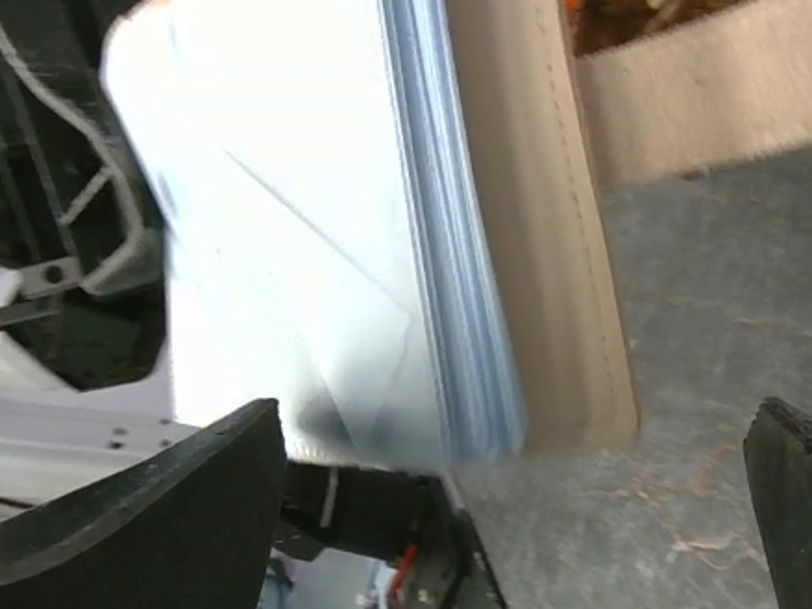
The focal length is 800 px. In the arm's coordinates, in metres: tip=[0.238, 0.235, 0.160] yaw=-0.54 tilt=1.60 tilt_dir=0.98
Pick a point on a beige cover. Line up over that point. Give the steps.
Beige cover: at (731, 89)
Where the gripper would land: (514, 412)
Offset right in the picture ≈ 0.072 m
Offset up in the picture ≈ 0.003 m
Picture right, in the arm's axes = (cos(yaw), sin(yaw)) = (cos(-0.54), sin(-0.54)) = (0.858, -0.514)
Picture up, in the arm's axes = (-sin(yaw), cos(yaw)) = (0.514, 0.858)
Move = offset right · picture right + offset up · picture up = 0.072 · (0.858, -0.514) + 0.003 · (0.514, 0.858) = (0.063, -0.034) m
New position = tip + move = (0.238, 0.235) + (0.063, -0.034) = (0.301, 0.201) m
Distance to move = √(0.063² + (-0.034)²) = 0.072 m
Lined up to begin with (within 0.02 m)? 0.072 ≥ 0.02, so no
